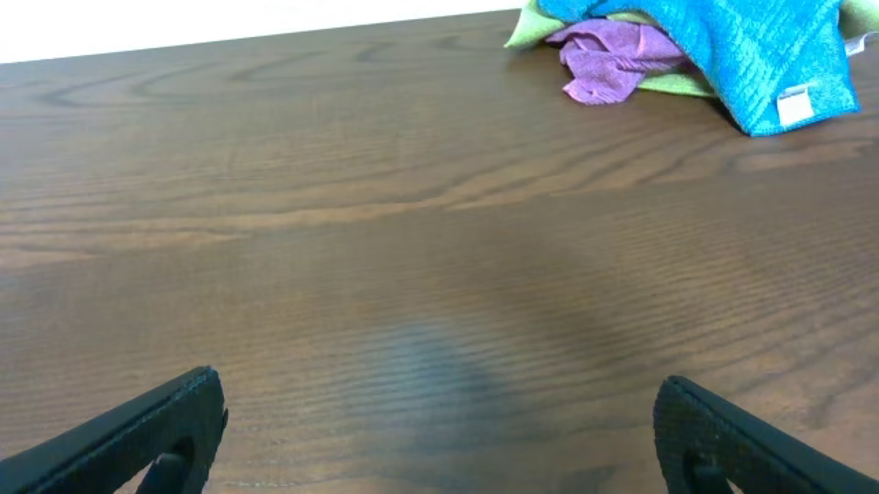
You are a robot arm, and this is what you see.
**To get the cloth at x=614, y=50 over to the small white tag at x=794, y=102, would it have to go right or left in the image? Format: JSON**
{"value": "right"}

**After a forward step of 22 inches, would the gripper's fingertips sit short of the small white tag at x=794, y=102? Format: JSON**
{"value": false}

